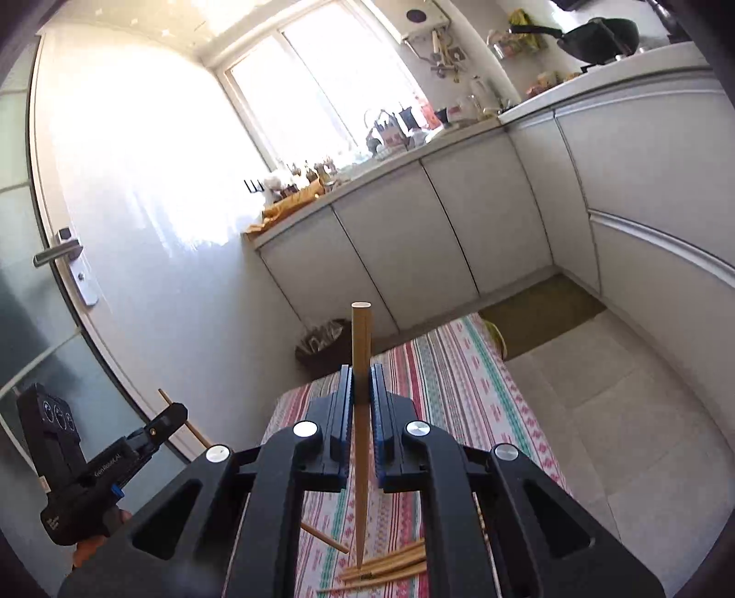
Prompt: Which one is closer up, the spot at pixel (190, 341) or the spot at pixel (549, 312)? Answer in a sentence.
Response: That would be the spot at pixel (190, 341).

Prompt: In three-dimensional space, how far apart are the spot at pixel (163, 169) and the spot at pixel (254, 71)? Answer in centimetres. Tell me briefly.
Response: Around 131.1cm, point to point.

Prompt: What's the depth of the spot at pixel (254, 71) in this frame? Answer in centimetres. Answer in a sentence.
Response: The depth is 139.5cm.

